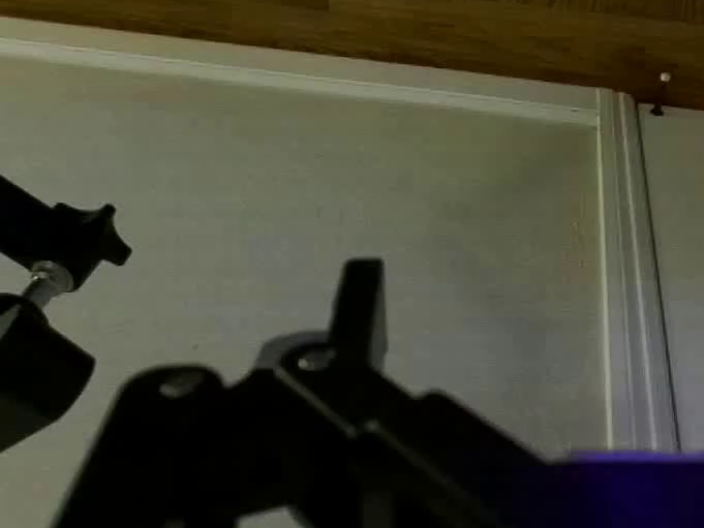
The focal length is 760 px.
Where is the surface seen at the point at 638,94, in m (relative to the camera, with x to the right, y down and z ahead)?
(0.540, -0.321, 1.366)

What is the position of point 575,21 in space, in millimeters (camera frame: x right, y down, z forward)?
(402, -440, 1314)

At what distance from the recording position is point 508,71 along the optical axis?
4.607 ft

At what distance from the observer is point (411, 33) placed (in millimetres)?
1407

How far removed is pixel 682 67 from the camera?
1314 millimetres

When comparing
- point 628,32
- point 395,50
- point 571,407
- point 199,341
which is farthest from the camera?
point 395,50

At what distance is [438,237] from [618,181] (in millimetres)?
317

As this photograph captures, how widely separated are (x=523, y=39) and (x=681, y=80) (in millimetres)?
304

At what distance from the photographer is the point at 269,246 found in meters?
1.019

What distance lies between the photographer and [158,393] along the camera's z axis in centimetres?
11.0

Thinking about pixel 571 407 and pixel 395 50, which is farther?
pixel 395 50

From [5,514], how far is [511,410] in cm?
47.2

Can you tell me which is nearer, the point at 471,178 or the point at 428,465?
the point at 428,465

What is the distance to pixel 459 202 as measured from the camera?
1097mm

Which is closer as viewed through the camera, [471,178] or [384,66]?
[471,178]

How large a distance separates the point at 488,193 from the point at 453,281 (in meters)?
0.216

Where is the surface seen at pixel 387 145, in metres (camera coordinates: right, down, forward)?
(0.058, -0.194, 1.229)

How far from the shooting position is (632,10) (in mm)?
1277

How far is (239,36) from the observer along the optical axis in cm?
150.5

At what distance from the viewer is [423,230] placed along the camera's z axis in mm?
1038

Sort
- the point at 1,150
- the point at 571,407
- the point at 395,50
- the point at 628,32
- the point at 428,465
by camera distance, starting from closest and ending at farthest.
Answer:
1. the point at 428,465
2. the point at 571,407
3. the point at 1,150
4. the point at 628,32
5. the point at 395,50

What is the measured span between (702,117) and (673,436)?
0.790 m

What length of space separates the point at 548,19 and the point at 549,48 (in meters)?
0.055
